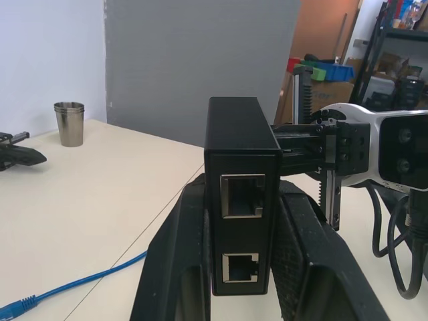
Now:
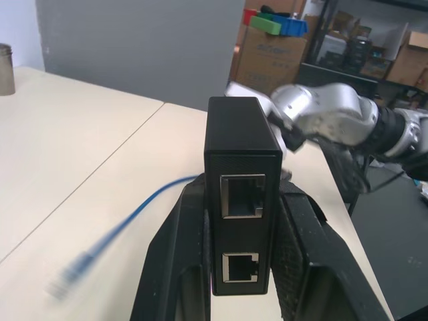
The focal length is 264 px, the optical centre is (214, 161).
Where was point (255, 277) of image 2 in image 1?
on the gripper
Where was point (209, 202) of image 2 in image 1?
on the gripper
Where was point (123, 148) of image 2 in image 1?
hidden
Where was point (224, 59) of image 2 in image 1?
[274, 108]
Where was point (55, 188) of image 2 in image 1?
[118, 242]
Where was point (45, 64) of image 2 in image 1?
[107, 117]
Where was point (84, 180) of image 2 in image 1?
[144, 234]
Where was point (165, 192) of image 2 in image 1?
hidden
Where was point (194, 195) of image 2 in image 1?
on the gripper
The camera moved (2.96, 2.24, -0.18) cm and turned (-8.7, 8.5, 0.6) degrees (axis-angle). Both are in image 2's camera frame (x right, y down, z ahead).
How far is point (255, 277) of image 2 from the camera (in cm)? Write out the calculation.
Same point in image 1: it moves with the camera, so can't triangulate
Depth ~ 8.3 cm
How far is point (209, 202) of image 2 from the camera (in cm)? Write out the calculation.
Same point in image 1: it moves with the camera, so can't triangulate
Depth ~ 7.3 cm
